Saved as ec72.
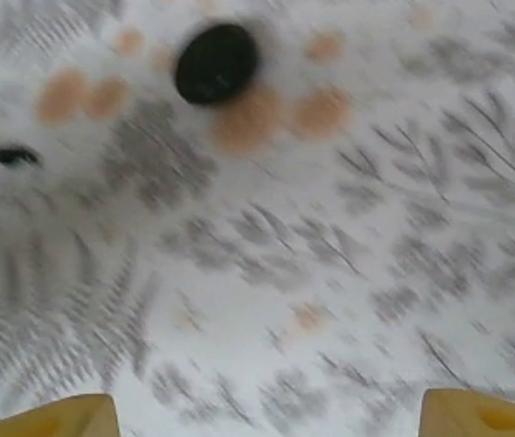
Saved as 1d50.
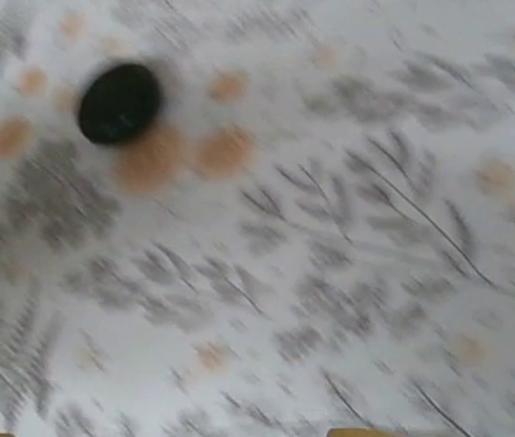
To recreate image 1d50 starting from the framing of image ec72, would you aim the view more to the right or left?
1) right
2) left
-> 1
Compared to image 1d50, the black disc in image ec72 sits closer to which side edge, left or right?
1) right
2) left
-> 1
